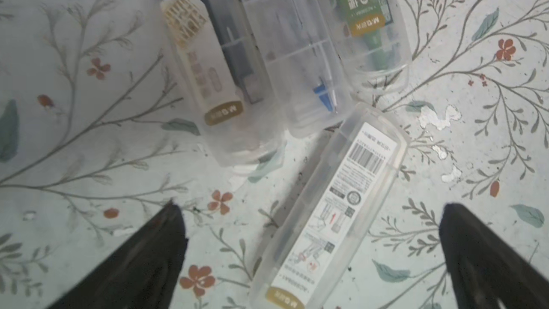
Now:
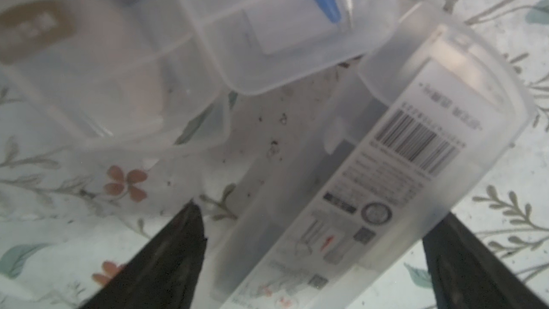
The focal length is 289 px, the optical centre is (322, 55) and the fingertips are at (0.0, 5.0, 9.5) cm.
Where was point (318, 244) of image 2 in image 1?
[328, 220]
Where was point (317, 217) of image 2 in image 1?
[327, 202]
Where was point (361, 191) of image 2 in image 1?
[345, 185]
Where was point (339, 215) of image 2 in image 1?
[337, 200]
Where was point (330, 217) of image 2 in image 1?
[333, 201]
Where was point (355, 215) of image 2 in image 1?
[344, 199]
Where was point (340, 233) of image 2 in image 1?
[338, 211]
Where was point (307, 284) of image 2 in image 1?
[324, 249]
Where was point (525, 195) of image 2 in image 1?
[428, 204]
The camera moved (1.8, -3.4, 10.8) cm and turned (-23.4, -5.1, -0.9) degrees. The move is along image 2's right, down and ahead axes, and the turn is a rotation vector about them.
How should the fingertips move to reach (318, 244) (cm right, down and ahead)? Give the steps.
In image 1: (328, 220)
Lens distortion: small
Without the rotation = (328, 220) rotated by (23.4, 5.1, 0.9) degrees = (350, 88)
Disparity in y = 88 - 244 = -156 px
Pixels from centre = 88 - 55 = 33 px
Depth = (focal length × move down - pixels from centre × move ahead) / disparity = (289 × (-3.4) - 33 × 10.8) / (-156) = (-982.6 - 356.4) / (-156) = -1339 / (-156) = 8.6 cm
Right of the camera ≈ -0.1 cm
Down from the camera ≈ 5.3 cm
Offset = (right, down, depth) - fingertips = (-0.1, 5.3, 8.6) - (0.0, 5.0, 9.5) = (-0.1, 0.3, -0.9) cm
Is that point where the fingertips would close? yes
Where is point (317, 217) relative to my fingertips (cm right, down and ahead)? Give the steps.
In image 1: (327, 202)
Lens distortion: small
Without the rotation = (327, 202) rotated by (23.4, 5.1, 0.9) degrees = (350, 74)
Disparity in y = 74 - 217 = -143 px
Pixels from centre = 74 - 55 = 19 px
Depth = (focal length × move down - pixels from centre × move ahead) / disparity = (289 × (-3.4) - 19 × 10.8) / (-143) = (-982.6 - 205.2) / (-143) = -1187.8 / (-143) = 8.3 cm
Right of the camera ≈ -0.1 cm
Down from the camera ≈ 4.4 cm
Offset = (right, down, depth) - fingertips = (-0.1, 4.4, 8.3) - (0.0, 5.0, 9.5) = (-0.1, -0.6, -1.2) cm
Is that point where the fingertips would close? maybe
